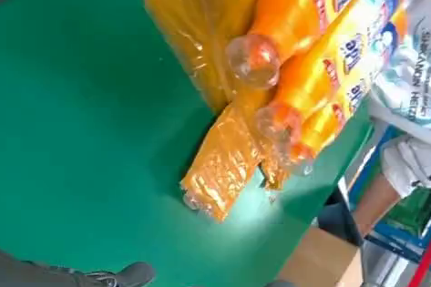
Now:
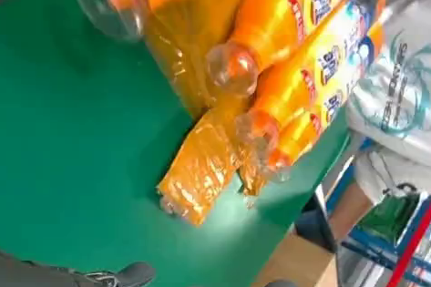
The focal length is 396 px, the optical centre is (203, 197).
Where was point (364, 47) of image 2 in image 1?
[387, 34]
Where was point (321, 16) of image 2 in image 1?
[343, 4]
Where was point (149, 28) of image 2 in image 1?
[168, 22]
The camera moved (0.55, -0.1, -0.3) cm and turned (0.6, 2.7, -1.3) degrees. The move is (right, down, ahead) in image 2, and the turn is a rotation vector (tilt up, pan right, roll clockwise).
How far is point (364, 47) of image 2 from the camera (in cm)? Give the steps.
In image 1: (387, 34)
Lens distortion: small
With the camera's turn undone = (387, 34) rotated by (-0.6, -2.7, 1.3) degrees = (368, 46)
Shift in x = 368 - 364 = 4 px, too small to triangulate
Depth: about 55.6 cm
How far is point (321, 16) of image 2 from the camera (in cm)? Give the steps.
In image 1: (343, 4)
Lens distortion: small
With the camera's turn undone = (343, 4) rotated by (-0.6, -2.7, 1.3) degrees = (326, 15)
Shift in x = 326 - 321 = 5 px, too small to triangulate
Depth: about 44.5 cm
